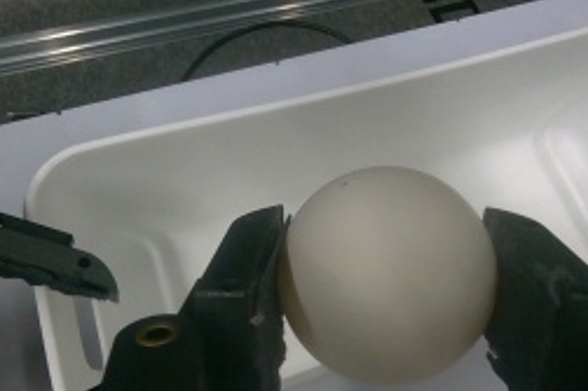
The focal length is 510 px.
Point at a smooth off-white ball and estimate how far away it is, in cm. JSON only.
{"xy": [383, 272], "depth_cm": 8.3}
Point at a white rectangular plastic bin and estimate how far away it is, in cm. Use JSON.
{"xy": [586, 71], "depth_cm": 24.6}
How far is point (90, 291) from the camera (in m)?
0.144
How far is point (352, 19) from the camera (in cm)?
121.9
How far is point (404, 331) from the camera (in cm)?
8.3
